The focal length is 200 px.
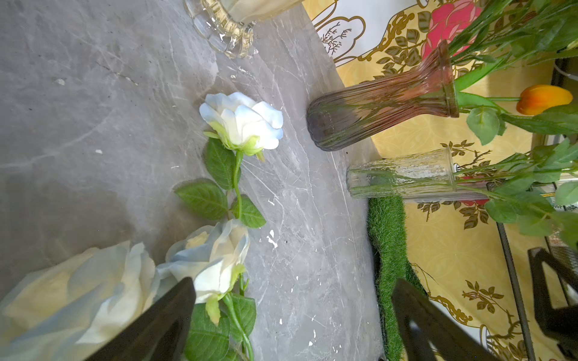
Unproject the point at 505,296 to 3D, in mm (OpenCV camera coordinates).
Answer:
(600, 318, 563)

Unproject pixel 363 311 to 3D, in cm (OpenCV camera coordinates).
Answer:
(16.3, 28.6, 45.1)

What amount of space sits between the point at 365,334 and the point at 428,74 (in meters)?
0.483

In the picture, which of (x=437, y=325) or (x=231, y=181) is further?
(x=231, y=181)

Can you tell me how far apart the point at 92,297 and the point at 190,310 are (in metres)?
0.053

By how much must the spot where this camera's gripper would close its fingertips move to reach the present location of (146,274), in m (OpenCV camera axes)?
(-0.093, 0.010, 0.035)

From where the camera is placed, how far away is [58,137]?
14.1cm

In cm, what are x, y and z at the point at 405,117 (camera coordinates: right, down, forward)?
(17.6, -8.3, 30.8)

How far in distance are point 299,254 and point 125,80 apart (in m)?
0.286

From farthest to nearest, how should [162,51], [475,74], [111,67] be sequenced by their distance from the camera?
1. [475,74]
2. [162,51]
3. [111,67]

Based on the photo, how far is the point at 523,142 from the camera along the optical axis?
1.857ft

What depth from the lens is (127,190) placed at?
0.166 m

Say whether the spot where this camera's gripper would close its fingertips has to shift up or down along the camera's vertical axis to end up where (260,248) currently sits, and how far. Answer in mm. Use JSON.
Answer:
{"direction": "down", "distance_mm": 39}

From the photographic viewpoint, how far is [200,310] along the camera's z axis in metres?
0.172

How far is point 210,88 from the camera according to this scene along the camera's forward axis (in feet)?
0.778

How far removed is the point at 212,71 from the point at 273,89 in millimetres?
103

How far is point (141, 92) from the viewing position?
18.3 cm

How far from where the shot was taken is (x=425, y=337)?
0.073 m

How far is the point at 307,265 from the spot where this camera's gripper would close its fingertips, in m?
0.248

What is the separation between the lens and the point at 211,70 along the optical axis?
0.240 meters

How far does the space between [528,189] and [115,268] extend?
1.818 ft

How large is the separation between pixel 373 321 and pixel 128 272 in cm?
54.0

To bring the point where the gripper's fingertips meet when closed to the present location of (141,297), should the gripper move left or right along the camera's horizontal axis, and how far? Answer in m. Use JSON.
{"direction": "left", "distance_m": 0.090}

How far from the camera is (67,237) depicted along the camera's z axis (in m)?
0.138

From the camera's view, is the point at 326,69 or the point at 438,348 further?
the point at 326,69

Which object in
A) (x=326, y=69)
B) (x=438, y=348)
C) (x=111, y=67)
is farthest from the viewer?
(x=326, y=69)

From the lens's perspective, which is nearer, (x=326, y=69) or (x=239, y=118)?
(x=239, y=118)
